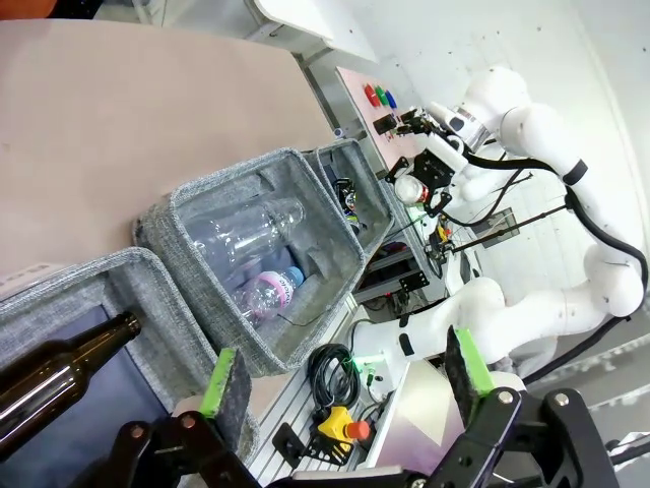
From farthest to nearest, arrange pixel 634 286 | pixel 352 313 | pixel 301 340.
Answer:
pixel 352 313 > pixel 634 286 > pixel 301 340

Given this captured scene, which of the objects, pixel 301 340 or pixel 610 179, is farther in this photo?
pixel 610 179

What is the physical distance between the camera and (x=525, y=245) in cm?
307.0

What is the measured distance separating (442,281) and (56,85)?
1884 millimetres

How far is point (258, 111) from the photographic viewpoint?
2.217 feet

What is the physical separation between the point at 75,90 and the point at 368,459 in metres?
0.882

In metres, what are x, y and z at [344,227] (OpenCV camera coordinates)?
(0.030, -0.035, 0.570)

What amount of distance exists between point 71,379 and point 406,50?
10.944 ft

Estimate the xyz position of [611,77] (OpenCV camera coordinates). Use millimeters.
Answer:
(2522, -1515, 2262)

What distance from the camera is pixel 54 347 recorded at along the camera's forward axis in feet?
0.738

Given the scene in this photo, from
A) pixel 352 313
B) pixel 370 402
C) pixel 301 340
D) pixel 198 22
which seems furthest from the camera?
pixel 198 22

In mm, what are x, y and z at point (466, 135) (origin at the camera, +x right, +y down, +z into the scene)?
(250, -202, 598)

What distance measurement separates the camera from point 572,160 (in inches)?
20.59

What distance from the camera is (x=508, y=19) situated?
2.424 metres

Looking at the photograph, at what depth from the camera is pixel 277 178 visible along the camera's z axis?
572 mm

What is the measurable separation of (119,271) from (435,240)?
1.929 metres

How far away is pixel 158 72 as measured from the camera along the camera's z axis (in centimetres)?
47.0

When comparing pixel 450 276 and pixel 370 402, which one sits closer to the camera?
pixel 370 402

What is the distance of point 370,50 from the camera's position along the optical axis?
243.7cm

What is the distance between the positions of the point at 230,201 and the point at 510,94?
52.5 centimetres

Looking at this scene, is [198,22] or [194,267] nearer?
[194,267]

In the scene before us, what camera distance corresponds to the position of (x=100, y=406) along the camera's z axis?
270 millimetres

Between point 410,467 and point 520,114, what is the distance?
832 millimetres
